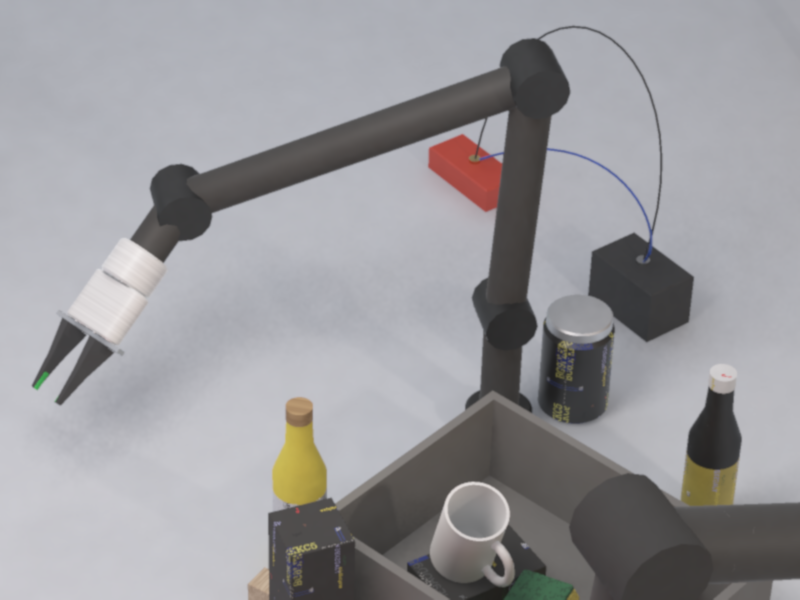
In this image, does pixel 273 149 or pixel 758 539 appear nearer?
pixel 758 539

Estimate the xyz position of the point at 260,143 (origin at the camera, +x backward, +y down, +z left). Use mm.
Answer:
(-3515, -217, 193)

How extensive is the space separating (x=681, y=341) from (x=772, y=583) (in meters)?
0.523

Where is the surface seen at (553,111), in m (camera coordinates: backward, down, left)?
(-2.739, -0.204, -0.166)

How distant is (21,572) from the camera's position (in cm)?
283.9

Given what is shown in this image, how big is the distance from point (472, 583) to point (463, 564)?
45mm

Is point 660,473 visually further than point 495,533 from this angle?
Yes

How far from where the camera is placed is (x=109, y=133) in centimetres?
352.6

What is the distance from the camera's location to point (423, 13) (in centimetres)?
379.4

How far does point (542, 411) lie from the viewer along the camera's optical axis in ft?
10.095

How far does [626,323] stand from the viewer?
126.17 inches

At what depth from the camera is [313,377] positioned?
3.118m

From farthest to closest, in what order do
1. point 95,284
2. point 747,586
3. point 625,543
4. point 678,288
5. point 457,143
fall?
point 457,143 > point 678,288 > point 95,284 > point 747,586 > point 625,543

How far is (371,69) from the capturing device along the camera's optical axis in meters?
3.670

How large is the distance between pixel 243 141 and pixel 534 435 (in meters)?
0.823

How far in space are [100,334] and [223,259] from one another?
1.575ft

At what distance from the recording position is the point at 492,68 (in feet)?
12.069
